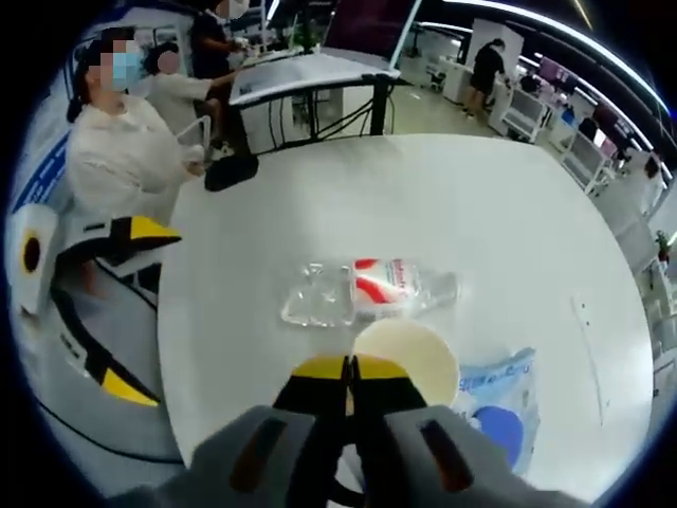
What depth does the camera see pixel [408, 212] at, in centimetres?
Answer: 28.9 centimetres
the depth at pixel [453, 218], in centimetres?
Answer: 28.7 centimetres
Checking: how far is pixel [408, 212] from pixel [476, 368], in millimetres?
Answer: 211 millimetres
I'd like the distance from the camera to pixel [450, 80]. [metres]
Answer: 2.613 metres
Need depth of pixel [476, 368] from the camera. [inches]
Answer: 6.6 inches
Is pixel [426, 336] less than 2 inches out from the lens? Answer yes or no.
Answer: No
